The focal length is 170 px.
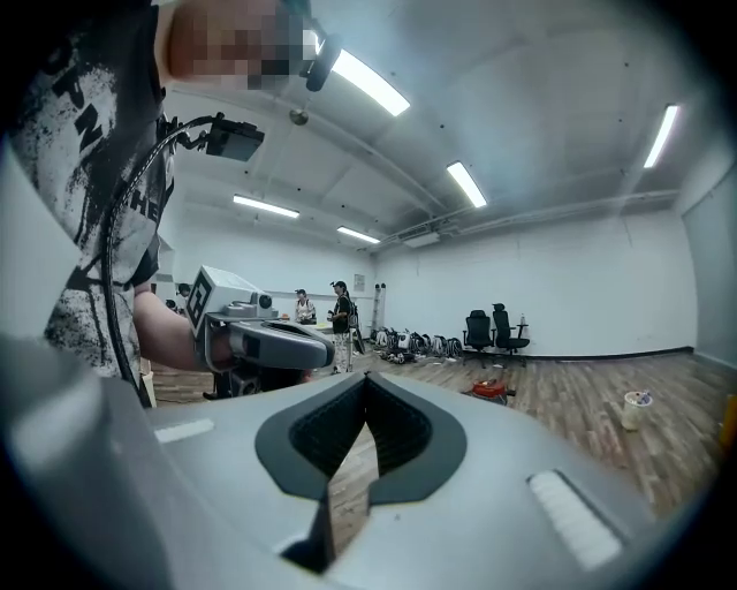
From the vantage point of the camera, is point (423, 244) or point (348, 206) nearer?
point (348, 206)

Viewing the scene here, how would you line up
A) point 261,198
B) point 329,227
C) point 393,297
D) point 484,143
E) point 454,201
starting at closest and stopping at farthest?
point 484,143, point 261,198, point 454,201, point 329,227, point 393,297

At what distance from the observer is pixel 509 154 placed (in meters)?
2.046

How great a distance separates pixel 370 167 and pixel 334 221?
2049 millimetres

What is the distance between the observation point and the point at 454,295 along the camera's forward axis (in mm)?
4123

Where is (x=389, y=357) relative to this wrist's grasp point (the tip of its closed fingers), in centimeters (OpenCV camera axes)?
(46.2, 138.8, 341.2)

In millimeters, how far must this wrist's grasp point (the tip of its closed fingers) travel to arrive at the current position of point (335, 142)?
3048

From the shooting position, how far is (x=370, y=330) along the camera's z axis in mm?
6055

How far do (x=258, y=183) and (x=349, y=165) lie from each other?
180.8cm

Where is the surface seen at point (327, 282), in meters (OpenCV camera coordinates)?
(-1.208, -0.196, 5.112)

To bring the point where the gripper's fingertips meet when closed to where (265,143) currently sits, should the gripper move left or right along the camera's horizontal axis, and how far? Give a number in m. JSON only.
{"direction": "left", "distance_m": 1.539}

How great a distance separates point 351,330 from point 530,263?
3837 millimetres

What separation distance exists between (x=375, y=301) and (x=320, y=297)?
2.021m

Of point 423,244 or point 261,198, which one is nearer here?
point 261,198

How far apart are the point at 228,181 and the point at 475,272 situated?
5.526m

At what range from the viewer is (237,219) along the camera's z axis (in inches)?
134.41

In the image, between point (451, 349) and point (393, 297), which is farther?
point (393, 297)

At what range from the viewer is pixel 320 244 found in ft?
16.281

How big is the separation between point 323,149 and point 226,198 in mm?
2393

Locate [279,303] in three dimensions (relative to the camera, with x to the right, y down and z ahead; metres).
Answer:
(-2.310, 0.369, 4.241)

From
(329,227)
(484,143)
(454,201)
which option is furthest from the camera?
(329,227)

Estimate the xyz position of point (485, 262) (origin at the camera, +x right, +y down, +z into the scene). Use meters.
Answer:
(2.725, -0.635, 3.593)

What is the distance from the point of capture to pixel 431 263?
185.02 inches

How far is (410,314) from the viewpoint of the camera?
5.055 metres

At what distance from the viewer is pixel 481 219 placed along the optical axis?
11.308 ft

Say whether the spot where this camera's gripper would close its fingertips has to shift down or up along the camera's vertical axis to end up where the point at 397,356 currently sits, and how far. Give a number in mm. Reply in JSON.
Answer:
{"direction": "down", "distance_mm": 1329}

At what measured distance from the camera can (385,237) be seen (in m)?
4.762
